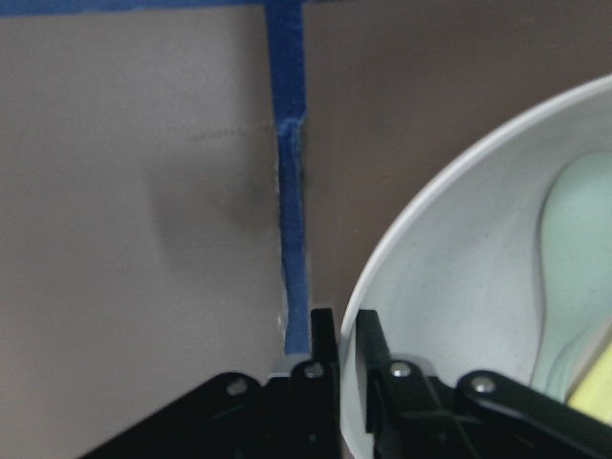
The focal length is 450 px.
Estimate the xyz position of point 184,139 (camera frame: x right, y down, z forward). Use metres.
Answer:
(-0.039, -0.027, 0.135)

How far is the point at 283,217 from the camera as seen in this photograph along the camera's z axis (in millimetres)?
150

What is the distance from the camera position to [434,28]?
12.9 cm

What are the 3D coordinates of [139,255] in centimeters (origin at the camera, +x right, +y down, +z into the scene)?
(-5.9, 0.9, 15.1)

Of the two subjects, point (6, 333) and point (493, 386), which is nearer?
point (493, 386)

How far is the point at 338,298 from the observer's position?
0.554ft

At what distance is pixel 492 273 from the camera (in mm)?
169

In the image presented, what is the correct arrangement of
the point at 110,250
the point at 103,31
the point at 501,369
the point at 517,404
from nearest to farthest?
the point at 517,404 → the point at 103,31 → the point at 110,250 → the point at 501,369

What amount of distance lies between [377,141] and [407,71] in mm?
22

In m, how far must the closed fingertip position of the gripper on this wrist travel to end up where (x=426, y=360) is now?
0.043

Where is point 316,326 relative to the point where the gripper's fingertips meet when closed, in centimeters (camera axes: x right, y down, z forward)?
(-1.1, -0.8, -1.8)

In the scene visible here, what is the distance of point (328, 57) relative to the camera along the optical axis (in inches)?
5.08

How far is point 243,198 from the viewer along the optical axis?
0.478 ft

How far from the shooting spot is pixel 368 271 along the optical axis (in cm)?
16.0

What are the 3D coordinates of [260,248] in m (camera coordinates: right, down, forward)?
(-0.018, 0.007, 0.155)

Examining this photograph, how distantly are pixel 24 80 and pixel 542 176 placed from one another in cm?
16.2

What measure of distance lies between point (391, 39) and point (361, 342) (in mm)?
89

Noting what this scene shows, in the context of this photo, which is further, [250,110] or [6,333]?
[6,333]

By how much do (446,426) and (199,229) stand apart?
0.321ft

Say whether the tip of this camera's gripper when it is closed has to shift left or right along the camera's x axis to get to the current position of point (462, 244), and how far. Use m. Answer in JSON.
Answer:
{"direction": "right", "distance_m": 0.043}

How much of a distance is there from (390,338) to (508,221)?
62 millimetres

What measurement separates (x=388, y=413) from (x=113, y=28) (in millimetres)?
119

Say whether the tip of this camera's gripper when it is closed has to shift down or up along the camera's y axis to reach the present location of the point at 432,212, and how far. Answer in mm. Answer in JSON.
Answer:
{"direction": "up", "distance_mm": 44}

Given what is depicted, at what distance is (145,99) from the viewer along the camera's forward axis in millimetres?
128

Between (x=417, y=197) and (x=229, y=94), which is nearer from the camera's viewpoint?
(x=229, y=94)

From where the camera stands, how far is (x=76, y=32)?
118mm

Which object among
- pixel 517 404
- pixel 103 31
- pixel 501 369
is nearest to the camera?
pixel 517 404
